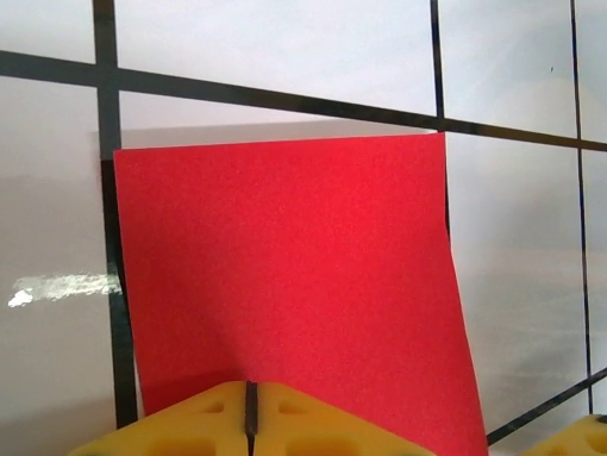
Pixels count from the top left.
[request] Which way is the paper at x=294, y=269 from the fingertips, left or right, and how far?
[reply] 0.010 meters right
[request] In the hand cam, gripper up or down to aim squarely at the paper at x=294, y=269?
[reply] up
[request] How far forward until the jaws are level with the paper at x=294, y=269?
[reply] 0.021 meters
